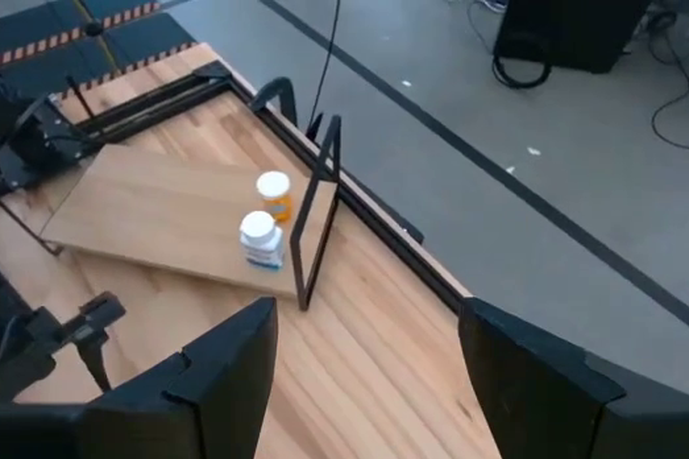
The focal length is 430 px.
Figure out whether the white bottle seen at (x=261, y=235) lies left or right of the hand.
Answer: From what I can see, left.
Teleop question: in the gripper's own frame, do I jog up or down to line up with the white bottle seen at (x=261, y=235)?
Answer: You'd move down.
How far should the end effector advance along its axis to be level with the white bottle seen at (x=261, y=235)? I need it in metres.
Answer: Around 0.390 m to go.
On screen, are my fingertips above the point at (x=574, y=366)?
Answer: Yes.
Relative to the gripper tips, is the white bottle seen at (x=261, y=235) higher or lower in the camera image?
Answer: In the camera image, the white bottle seen at (x=261, y=235) appears higher than the gripper tips.
